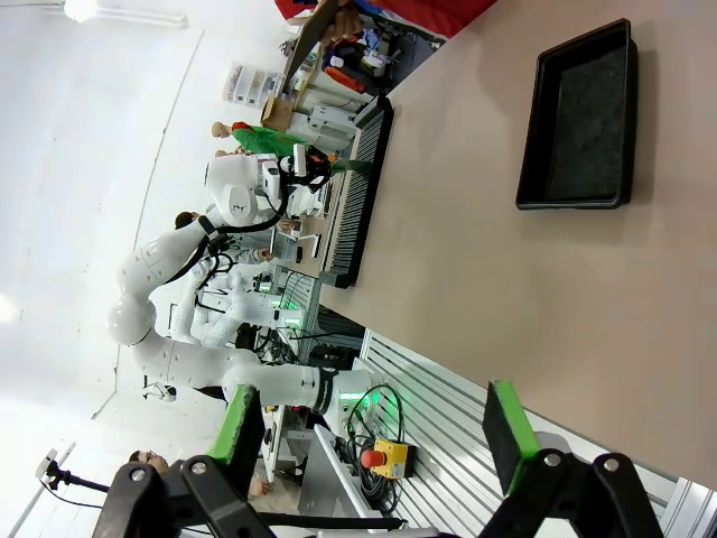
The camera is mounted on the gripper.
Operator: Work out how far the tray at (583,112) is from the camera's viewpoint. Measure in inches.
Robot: ~13 in
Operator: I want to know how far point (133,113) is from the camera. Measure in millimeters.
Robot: ~4396 mm
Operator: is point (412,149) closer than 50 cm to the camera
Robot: nope
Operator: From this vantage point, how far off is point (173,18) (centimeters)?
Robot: ~424 cm
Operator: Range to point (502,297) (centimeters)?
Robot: ~43 cm
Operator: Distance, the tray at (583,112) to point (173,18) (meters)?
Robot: ~5.83 m
